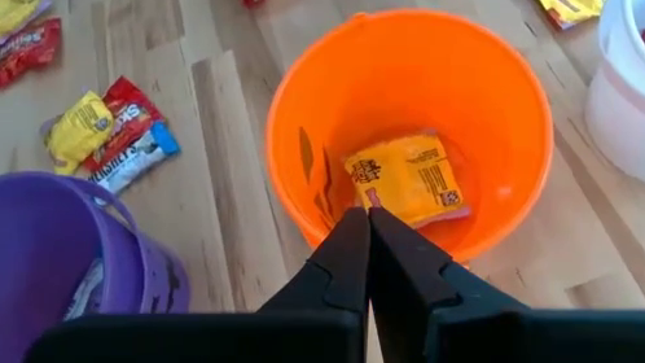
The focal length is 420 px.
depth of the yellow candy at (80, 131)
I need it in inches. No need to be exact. approximately 15 in
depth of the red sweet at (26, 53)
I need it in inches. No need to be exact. approximately 17 in
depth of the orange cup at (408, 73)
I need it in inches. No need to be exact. approximately 11 in
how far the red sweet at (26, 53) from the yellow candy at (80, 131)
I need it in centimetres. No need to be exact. approximately 15 cm
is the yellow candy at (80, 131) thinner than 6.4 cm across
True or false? true
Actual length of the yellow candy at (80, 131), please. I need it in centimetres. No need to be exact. approximately 6 cm
